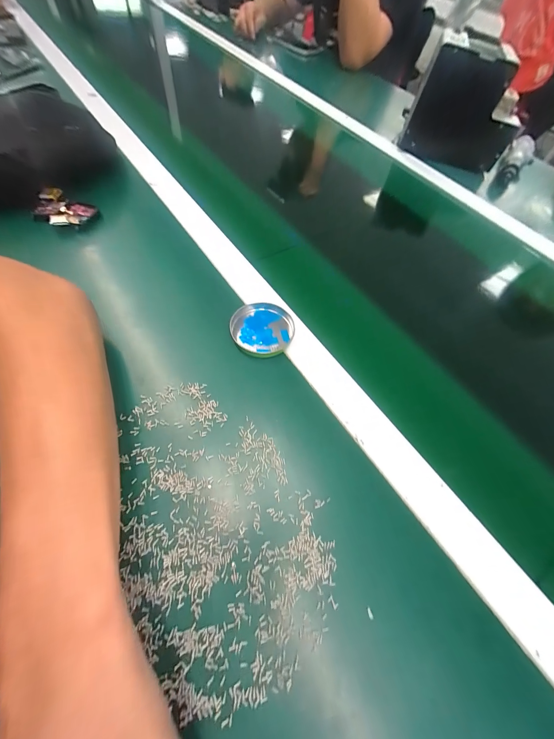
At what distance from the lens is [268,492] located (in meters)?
0.230

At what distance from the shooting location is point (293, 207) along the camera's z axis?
125.7 centimetres

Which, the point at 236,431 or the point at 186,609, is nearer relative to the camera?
the point at 186,609

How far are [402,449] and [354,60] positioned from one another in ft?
3.561

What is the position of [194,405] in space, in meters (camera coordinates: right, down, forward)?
(-0.075, 0.033, 0.262)

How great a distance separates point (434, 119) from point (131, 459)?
722 mm

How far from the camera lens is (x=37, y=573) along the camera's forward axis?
136 millimetres

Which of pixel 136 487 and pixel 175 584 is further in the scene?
pixel 136 487

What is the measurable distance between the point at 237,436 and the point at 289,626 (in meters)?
0.134

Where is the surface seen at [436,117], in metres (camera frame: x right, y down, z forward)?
(0.287, -0.453, 0.520)

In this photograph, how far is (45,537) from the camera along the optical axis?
0.471ft

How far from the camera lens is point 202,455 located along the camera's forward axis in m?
0.240

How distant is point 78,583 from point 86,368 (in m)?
0.127

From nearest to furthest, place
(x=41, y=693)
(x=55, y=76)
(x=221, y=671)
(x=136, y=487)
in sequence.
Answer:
(x=41, y=693) < (x=221, y=671) < (x=136, y=487) < (x=55, y=76)

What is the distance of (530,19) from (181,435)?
2885 mm

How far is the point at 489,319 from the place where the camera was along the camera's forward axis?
1.029 metres

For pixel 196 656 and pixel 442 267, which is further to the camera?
pixel 442 267

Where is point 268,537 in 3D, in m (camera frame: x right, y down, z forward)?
(-0.006, 0.125, 0.215)

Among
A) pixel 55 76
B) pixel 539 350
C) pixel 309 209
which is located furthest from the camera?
pixel 309 209

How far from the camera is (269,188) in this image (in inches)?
48.02

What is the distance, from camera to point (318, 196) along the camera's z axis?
1195 millimetres

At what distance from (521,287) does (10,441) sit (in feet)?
4.084

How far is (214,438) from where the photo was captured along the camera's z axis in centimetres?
24.8
